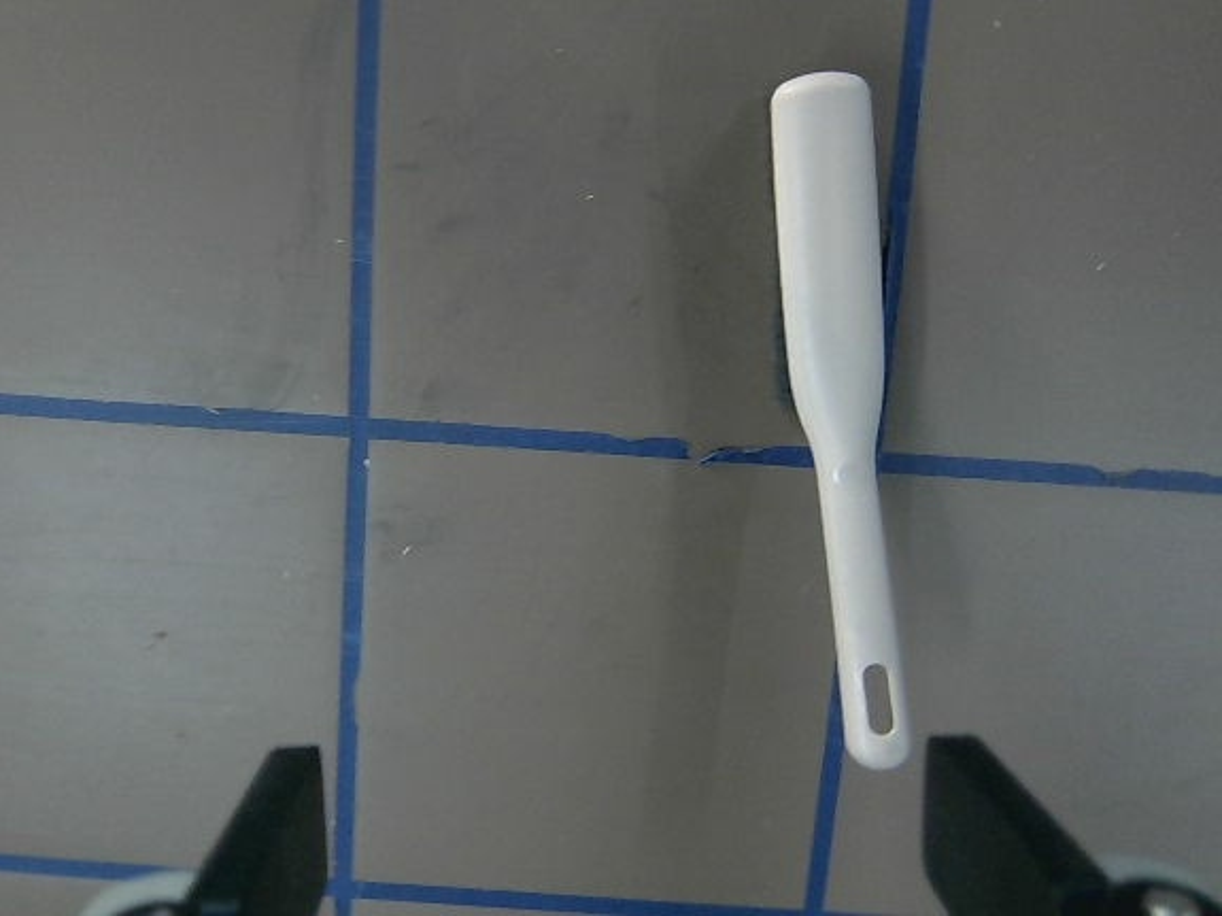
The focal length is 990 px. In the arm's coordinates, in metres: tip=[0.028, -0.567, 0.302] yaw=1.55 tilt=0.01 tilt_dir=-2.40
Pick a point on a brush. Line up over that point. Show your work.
Brush: pixel (823, 109)
Where the gripper would land: (582, 470)
Offset right in the image ≈ 0.095 m
Offset up in the image ≈ 0.149 m
Image right, in the arm's axes = (cos(yaw), sin(yaw)) = (cos(1.55), sin(1.55)) = (0.021, 1.000)
Image up, in the arm's axes = (-sin(yaw), cos(yaw)) = (-1.000, 0.021)
Move = offset right × image right + offset up × image up = 0.095 × (0.021, 1.000) + 0.149 × (-1.000, 0.021) = (-0.147, 0.098) m
Target = tip + move = (0.028, -0.567) + (-0.147, 0.098) = (-0.119, -0.469) m
Distance to move = √((-0.147)² + 0.098²) = 0.177 m
Lined up before the move (within 0.02 m)? 0.177 ≥ 0.02, so no
